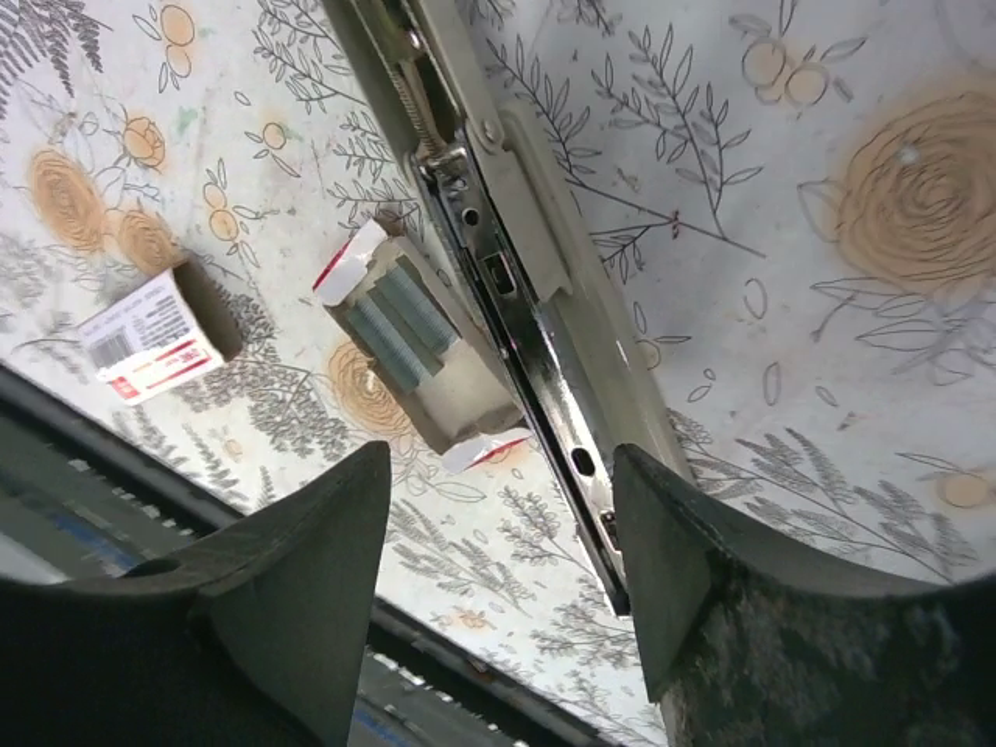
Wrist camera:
the stapler from gripper fingertips:
5.3 cm
